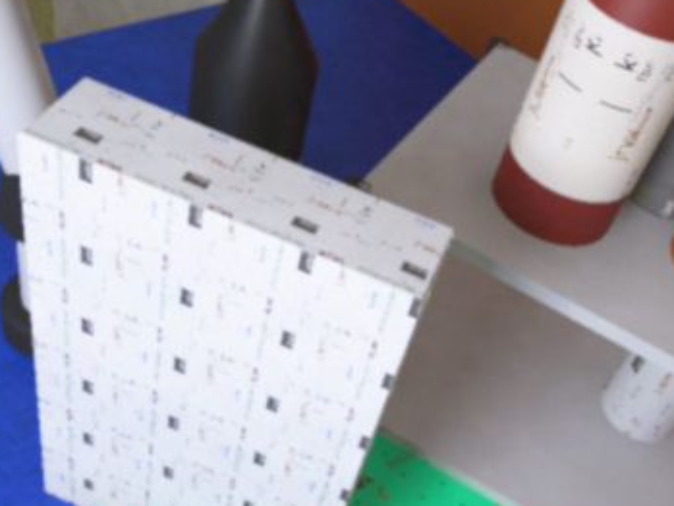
the box located at x=211, y=331 distance from viewpoint: 46.1 cm
point x=591, y=35 depth estimate: 49.8 cm
Euclidean point x=591, y=35–the box located at x=211, y=331: 26.3 cm
point x=501, y=398 depth: 75.6 cm
